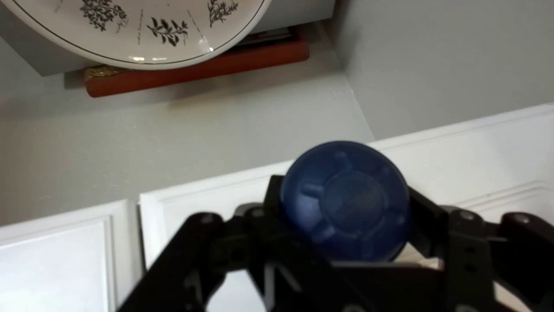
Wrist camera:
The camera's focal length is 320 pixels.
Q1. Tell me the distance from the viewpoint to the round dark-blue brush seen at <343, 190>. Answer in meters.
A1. 0.125 m.

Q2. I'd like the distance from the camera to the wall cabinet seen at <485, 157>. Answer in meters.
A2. 0.226 m.

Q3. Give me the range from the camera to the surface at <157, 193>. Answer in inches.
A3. 7.7 in.

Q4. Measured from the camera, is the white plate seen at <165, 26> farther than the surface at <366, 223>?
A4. Yes.

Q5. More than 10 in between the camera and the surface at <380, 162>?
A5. No.

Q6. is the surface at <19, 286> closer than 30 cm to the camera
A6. Yes.

